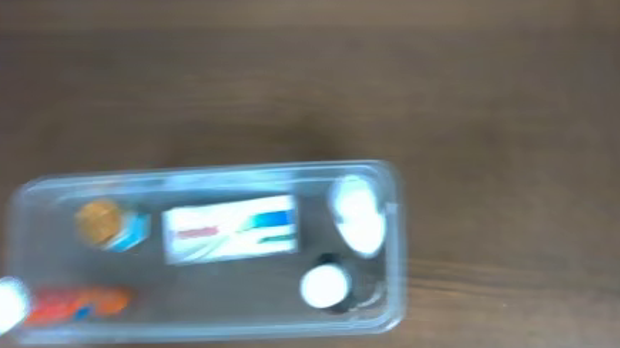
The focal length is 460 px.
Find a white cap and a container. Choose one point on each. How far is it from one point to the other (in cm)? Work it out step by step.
White cap: pixel (0, 307), depth ≈ 33.7 cm
Container: pixel (221, 297), depth ≈ 46.2 cm
Gap across the image ≈ 12.6 cm
Depth gap = 46.2 - 33.7 = 12.5 cm
Distance = sqrt(gap across the image^2 + depth gap^2) = sqrt(12.6^2 + 12.5^2) = 17.7 cm
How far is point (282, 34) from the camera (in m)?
0.488
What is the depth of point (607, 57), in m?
0.451
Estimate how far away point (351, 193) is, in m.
0.354
